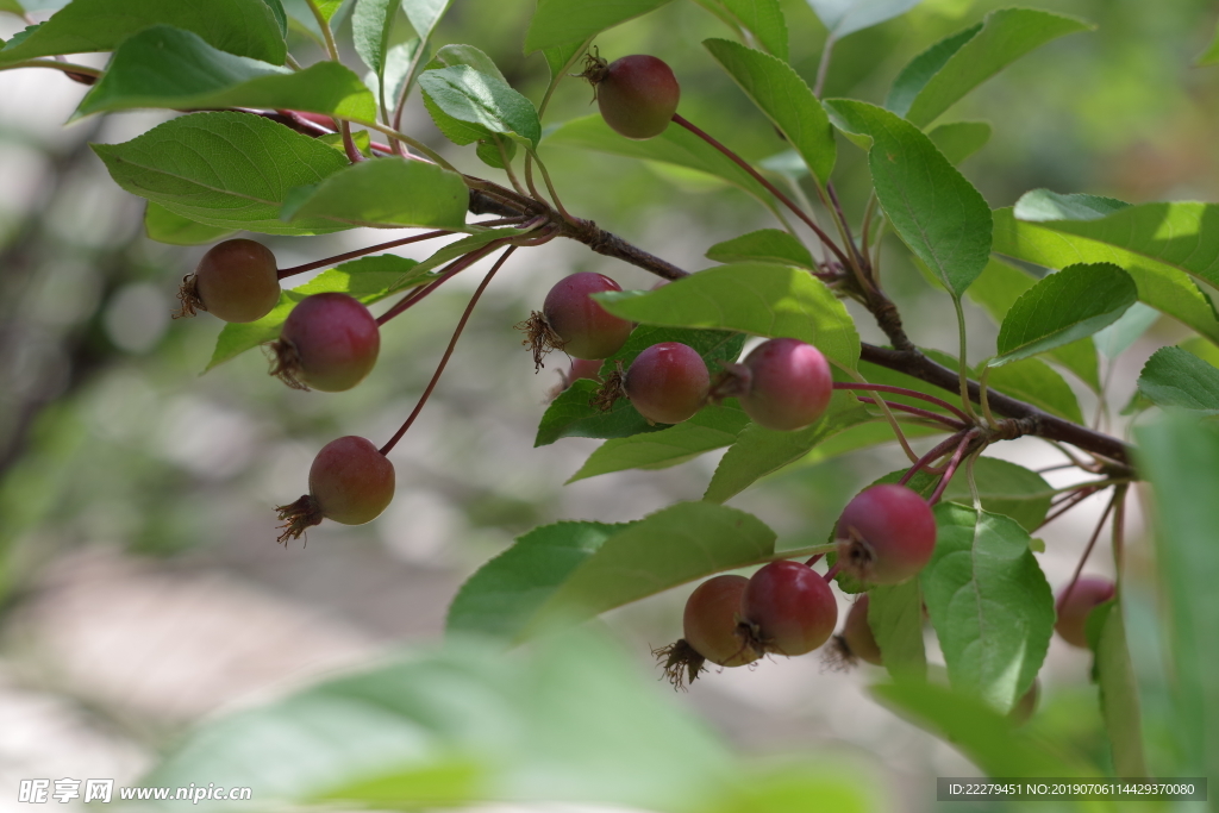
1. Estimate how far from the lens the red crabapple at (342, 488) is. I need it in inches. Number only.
8
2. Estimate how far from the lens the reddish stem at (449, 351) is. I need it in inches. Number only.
8
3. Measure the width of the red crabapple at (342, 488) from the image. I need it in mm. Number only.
14
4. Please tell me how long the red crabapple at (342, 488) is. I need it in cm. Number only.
2
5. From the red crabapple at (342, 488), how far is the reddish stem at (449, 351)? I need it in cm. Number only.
3
